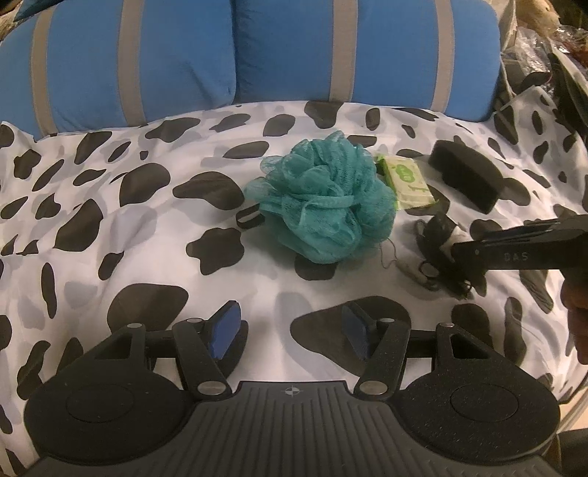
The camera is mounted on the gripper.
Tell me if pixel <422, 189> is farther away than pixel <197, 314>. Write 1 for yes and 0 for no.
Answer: 1
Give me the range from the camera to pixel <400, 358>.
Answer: The camera is 72 millimetres from pixel <400, 358>.
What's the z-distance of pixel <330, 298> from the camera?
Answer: 242 millimetres.
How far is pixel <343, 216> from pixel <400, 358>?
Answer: It comes to 167 millimetres.
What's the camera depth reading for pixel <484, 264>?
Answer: Looks like 193 millimetres.
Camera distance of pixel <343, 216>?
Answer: Maybe 229 millimetres.
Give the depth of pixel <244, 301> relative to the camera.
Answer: Somewhere near 226 millimetres.
